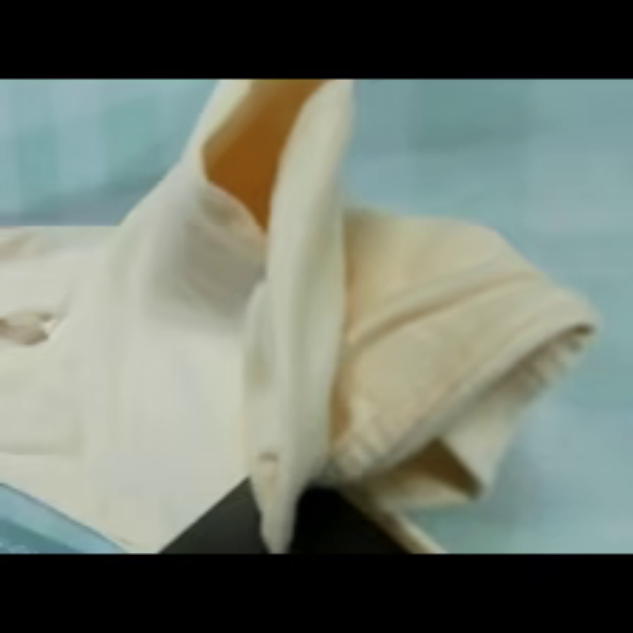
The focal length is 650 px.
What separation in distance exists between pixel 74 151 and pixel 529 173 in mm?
223

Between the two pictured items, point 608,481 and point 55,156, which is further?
point 55,156

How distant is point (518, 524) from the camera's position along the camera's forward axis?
0.672 feet

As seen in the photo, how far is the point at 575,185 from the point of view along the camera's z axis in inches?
7.16

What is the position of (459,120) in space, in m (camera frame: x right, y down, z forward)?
(0.057, -0.072, 0.201)

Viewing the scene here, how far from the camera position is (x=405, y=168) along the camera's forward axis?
21.3cm

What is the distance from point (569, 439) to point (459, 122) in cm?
10.2

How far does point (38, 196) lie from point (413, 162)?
21.5cm

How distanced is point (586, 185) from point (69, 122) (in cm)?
24.4

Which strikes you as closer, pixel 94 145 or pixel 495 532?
pixel 495 532

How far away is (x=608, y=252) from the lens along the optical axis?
178 mm

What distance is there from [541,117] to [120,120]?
0.617 feet

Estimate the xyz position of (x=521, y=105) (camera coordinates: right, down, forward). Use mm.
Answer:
(72, -72, 189)

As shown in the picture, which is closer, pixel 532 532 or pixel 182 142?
pixel 532 532

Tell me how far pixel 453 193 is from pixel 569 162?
0.034 meters

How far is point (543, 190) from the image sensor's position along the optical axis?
7.37 inches

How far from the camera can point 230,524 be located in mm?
146

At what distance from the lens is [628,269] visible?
0.176 metres

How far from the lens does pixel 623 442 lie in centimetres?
18.2

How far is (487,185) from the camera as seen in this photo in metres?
0.197

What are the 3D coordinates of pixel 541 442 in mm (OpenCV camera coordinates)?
(81, 27, 197)
